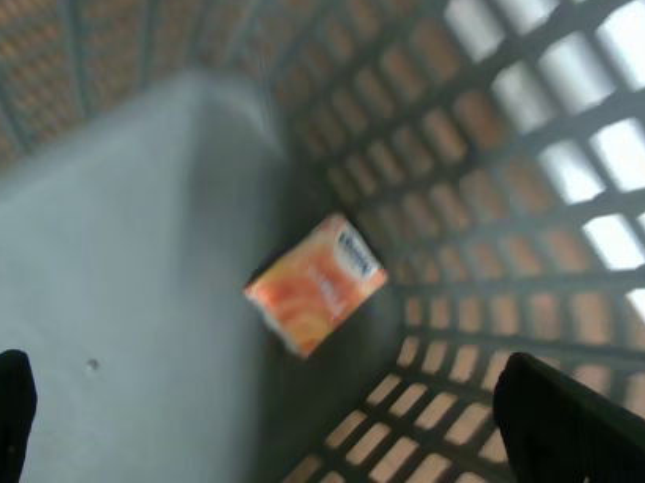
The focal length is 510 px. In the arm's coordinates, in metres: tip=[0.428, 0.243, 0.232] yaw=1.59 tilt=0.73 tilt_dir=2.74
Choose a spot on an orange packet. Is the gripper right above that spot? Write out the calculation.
Orange packet: at (312, 288)
Where the gripper would land: (133, 328)
Gap right in the image ≈ 0.097 m
Gap up in the image ≈ 0.023 m
Image right, in the arm's axes = (cos(yaw), sin(yaw)) = (cos(1.59), sin(1.59)) = (-0.019, 1.000)
Image up, in the arm's axes = (-sin(yaw), cos(yaw)) = (-1.000, -0.019)
Move = gap right × image right + gap up × image up = 0.097 × (-0.019, 1.000) + 0.023 × (-1.000, -0.019) = (-0.025, 0.097) m
Target = tip + move = (0.428, 0.243) + (-0.025, 0.097) = (0.403, 0.340) m
Length of the move = √((-0.025)² + 0.097²) = 0.100 m
Lined up (within 0.02 m)? 0.100 ≥ 0.02, so no
